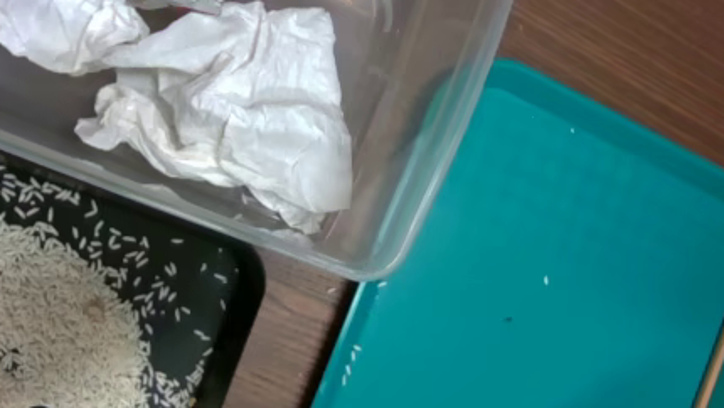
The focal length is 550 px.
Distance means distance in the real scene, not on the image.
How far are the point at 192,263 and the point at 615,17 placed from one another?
314 millimetres

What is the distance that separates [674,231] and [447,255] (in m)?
0.17

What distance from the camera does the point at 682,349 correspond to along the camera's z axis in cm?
39.9

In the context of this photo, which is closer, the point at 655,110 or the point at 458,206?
the point at 458,206

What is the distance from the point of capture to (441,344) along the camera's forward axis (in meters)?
0.34

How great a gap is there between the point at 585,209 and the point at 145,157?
0.28 m

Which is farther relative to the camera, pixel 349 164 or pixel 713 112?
pixel 713 112

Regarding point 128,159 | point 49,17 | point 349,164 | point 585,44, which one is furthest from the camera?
point 585,44

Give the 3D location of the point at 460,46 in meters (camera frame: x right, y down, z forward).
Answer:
(0.042, -0.068, 0.248)

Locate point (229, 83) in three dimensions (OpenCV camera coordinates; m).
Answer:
(-0.062, -0.056, 0.258)

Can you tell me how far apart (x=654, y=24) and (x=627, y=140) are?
0.273 feet

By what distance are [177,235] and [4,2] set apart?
0.14 m

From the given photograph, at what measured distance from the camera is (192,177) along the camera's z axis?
26.9 centimetres

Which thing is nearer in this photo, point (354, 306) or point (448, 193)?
point (354, 306)

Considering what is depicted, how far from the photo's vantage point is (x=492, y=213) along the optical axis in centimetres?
35.2

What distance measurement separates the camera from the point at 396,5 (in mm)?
330

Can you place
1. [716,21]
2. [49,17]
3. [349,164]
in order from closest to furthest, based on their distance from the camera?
[49,17]
[349,164]
[716,21]

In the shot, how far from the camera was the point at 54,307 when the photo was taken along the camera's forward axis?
0.912 ft

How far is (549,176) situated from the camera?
0.36 m

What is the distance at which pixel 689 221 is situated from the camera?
39.7 centimetres

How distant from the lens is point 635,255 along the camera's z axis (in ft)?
1.26

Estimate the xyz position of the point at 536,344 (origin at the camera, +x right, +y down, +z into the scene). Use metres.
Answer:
(0.115, 0.094, 0.364)

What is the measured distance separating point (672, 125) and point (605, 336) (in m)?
0.15
